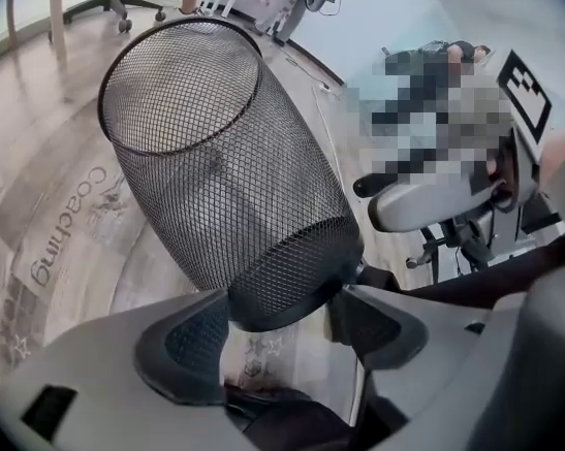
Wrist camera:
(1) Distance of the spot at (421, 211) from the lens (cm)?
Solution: 6.9 cm
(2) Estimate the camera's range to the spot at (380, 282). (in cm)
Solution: 24.8 cm
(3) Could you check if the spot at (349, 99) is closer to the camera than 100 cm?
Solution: no
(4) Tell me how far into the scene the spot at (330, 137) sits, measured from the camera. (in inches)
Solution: 26.5 in
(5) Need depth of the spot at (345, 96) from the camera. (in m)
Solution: 1.661 m
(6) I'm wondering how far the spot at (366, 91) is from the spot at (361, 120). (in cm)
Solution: 159.1 cm
